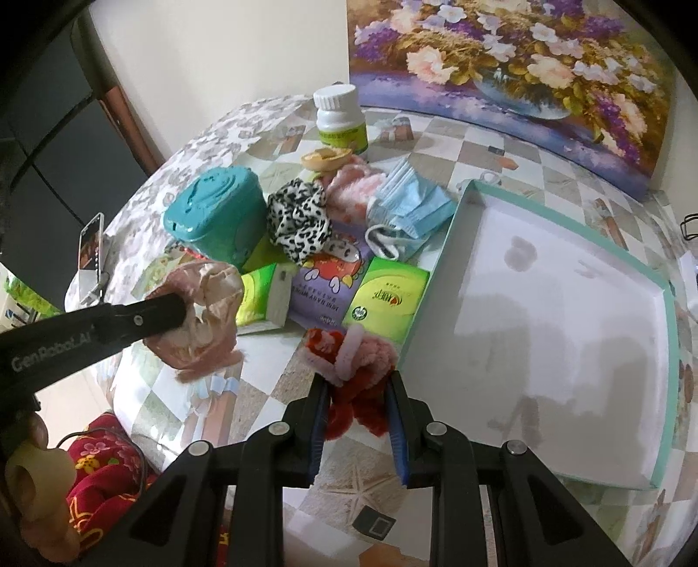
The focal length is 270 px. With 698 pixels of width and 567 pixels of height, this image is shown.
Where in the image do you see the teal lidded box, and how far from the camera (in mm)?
[216,214], 172 mm

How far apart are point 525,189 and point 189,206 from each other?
0.359 m

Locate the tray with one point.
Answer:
(672,349)

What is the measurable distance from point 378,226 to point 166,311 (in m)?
0.168

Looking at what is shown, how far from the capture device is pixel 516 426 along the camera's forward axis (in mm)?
153

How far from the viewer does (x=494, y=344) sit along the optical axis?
183 mm

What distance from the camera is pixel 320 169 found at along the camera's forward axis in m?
0.231

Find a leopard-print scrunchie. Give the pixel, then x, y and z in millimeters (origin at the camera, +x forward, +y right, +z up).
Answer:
(299,217), at (194, -41, 68)

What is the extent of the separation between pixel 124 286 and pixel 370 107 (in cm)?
50.8

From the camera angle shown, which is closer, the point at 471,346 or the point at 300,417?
the point at 300,417

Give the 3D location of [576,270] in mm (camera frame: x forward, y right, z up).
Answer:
(197, 223, 37)

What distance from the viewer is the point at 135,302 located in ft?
0.809

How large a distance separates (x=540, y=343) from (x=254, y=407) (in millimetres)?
232

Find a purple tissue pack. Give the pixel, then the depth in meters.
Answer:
(323, 287), 0.204 meters

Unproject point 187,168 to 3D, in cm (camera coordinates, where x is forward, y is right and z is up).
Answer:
(39.7, -32.4, 27.1)

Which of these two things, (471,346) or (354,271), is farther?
(354,271)

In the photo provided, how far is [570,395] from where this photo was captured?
0.499ft

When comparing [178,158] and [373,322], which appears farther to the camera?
[178,158]

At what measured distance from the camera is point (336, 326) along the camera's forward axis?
199 millimetres

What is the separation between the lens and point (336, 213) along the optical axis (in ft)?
0.769

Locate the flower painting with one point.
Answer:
(501, 65)

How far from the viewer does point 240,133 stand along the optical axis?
1.394 ft

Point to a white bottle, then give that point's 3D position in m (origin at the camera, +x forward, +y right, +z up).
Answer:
[338, 117], at (0.243, -0.017, 0.211)
